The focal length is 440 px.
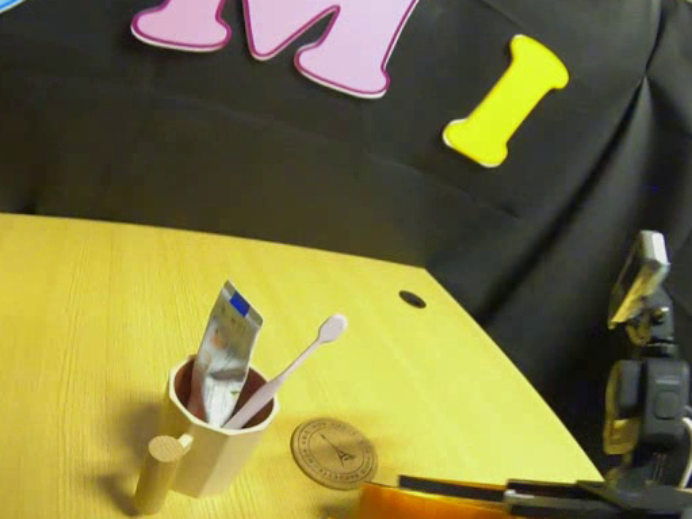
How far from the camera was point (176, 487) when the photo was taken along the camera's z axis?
267mm

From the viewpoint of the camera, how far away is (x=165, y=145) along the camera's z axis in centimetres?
53.1

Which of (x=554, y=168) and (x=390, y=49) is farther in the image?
(x=554, y=168)

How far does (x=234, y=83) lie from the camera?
1.678 feet

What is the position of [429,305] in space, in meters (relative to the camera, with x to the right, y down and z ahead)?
(0.156, 0.090, 0.787)

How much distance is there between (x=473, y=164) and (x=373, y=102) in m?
0.242

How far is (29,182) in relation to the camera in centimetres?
47.7

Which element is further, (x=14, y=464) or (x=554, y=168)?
(x=554, y=168)

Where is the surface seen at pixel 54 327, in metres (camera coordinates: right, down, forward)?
(-0.295, 0.070, 0.366)

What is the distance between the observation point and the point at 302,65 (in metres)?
0.528

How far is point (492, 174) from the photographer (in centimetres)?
77.7

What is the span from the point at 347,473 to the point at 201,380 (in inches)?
7.50

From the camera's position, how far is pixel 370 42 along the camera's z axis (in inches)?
21.21

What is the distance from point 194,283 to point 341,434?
11.43 inches

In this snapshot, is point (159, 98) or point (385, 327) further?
point (385, 327)

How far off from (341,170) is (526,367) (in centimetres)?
69.5

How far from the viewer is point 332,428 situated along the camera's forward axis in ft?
1.339
